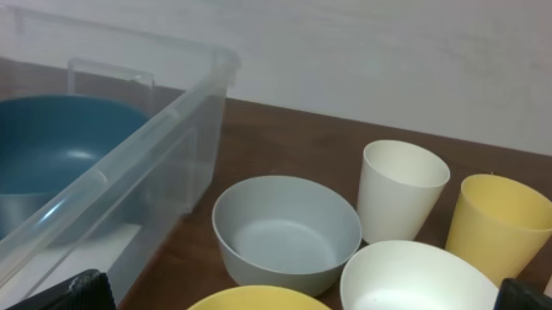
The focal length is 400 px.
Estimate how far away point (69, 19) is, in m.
0.390
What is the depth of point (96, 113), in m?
0.384
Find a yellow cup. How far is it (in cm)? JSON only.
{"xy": [482, 236], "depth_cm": 30.6}
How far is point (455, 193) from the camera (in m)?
0.480
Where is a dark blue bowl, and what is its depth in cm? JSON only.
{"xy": [4, 153], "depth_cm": 35.2}
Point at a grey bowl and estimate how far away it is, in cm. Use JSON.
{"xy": [285, 223], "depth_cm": 38.0}
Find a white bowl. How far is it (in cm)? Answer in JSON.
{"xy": [419, 297], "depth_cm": 31.9}
